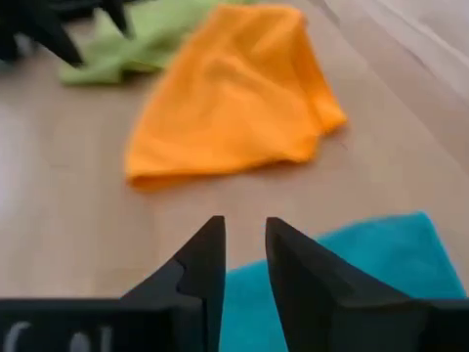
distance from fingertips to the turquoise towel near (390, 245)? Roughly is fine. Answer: 12 cm
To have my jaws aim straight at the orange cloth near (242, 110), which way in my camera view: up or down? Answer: Up
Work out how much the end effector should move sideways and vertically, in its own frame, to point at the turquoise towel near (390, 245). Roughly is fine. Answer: Right by 9 cm, down by 5 cm
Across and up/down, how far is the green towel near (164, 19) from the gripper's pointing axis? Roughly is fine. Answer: Left by 8 cm, up by 10 cm
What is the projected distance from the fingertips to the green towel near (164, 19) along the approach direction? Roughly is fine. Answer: 34 cm
